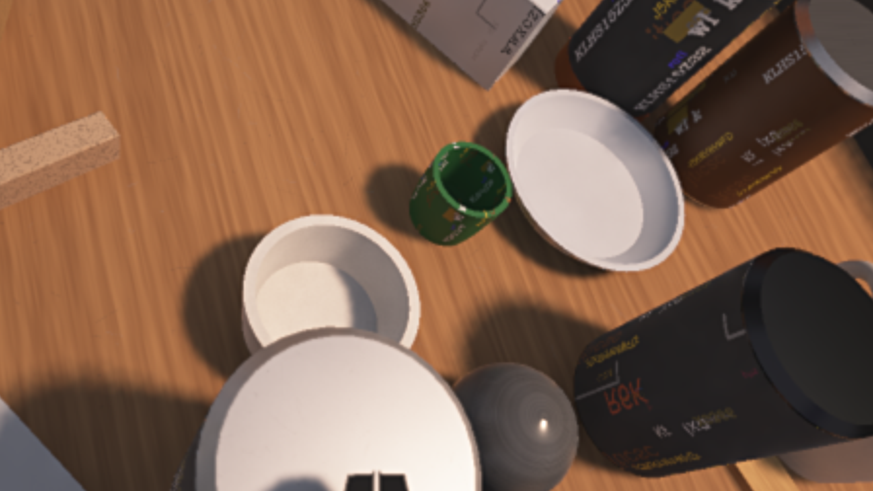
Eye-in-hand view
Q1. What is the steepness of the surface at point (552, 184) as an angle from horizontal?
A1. approximately 0°

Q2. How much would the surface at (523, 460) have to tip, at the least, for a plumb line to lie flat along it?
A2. approximately 52°

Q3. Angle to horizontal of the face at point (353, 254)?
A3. approximately 82°

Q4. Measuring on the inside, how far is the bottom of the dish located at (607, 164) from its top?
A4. approximately 16 mm

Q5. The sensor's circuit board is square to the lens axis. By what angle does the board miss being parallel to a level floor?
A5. approximately 37°

